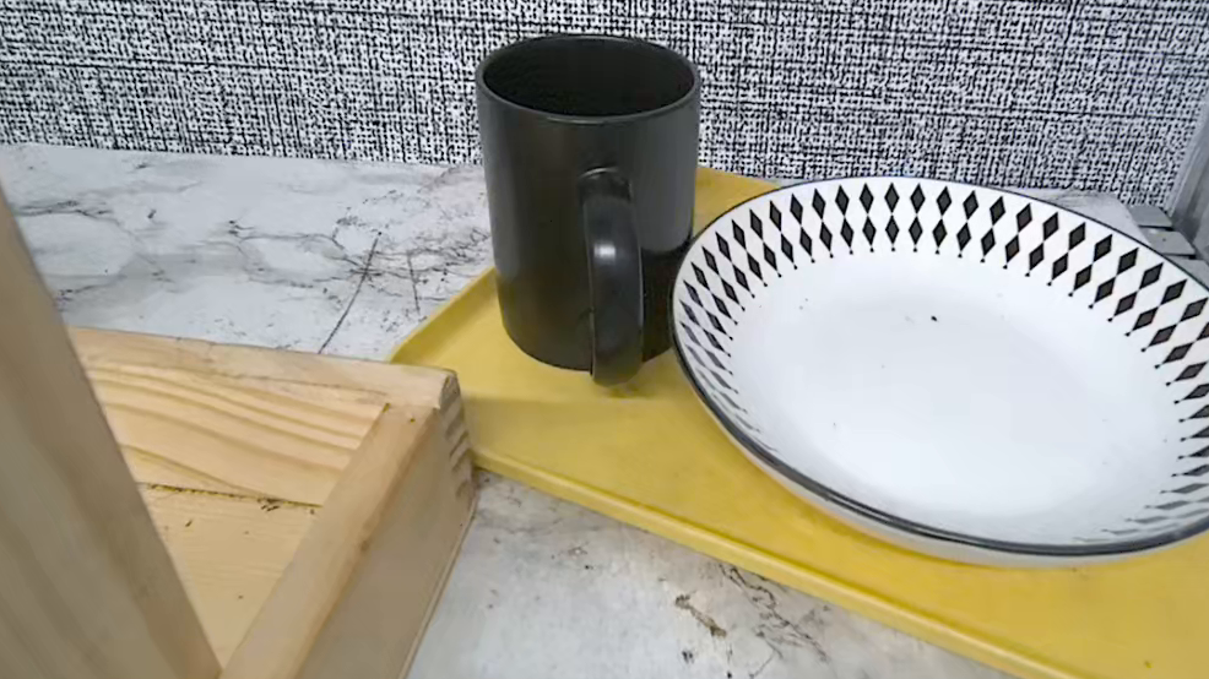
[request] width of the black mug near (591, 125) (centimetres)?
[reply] 6.9
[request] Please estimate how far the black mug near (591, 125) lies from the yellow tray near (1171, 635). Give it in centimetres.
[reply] 21.9
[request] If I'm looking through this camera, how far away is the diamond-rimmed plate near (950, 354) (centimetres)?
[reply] 32.0
